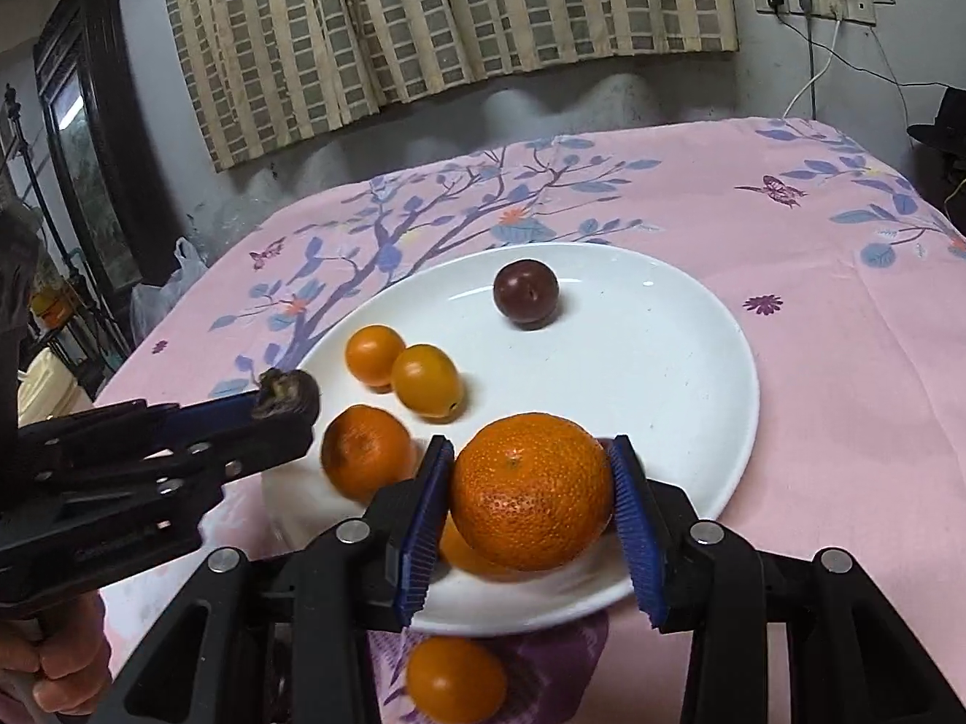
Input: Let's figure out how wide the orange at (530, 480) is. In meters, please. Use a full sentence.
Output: The width across the orange at (530, 480) works out to 0.041 m.
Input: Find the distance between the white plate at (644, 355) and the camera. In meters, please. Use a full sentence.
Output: Looking through the camera, the white plate at (644, 355) is about 0.243 m away.
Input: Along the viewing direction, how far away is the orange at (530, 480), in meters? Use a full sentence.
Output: The orange at (530, 480) appears at a camera distance of 0.104 m.
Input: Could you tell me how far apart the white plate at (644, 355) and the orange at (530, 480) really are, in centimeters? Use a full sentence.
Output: The actual distance between the white plate at (644, 355) and the orange at (530, 480) is close to 15.4 cm.
